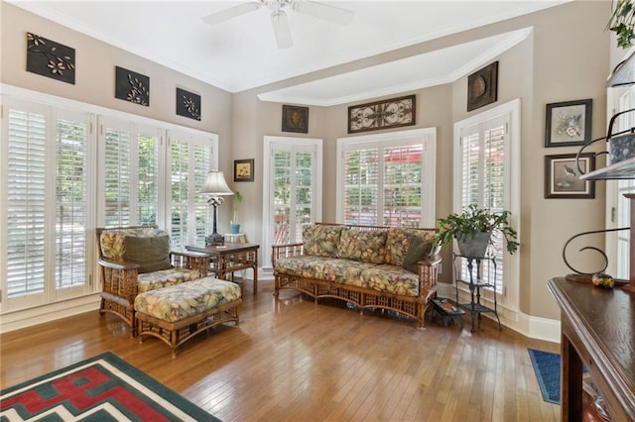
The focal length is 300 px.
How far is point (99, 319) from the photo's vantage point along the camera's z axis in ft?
10.3

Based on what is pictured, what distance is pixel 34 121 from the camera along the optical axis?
2924 millimetres

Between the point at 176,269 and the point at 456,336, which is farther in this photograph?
the point at 176,269

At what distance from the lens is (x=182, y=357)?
7.82ft

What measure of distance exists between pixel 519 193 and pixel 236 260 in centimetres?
334

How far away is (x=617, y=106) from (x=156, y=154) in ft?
15.9

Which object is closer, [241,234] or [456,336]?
[456,336]

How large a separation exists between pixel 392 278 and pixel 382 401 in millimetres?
1411

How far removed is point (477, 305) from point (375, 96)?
3.19 m

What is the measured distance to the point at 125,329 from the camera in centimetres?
290

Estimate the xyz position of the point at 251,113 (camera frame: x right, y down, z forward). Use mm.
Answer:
(-1081, -1601, 4840)

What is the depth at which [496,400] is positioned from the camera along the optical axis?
1.91 m

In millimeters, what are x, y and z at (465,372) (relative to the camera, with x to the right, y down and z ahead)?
(1107, 1211, 2205)

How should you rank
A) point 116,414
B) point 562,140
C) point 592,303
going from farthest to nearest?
1. point 562,140
2. point 116,414
3. point 592,303

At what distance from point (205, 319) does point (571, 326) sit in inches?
102

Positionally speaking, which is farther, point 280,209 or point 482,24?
point 280,209

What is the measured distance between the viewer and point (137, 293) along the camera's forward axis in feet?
9.23

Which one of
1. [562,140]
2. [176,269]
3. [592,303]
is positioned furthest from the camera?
[176,269]

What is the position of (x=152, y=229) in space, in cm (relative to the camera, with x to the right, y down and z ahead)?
(-203, 23, 363)

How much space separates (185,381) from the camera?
2053 millimetres

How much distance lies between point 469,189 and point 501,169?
492 mm

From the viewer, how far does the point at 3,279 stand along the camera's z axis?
276 cm

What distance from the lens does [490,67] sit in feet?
10.9
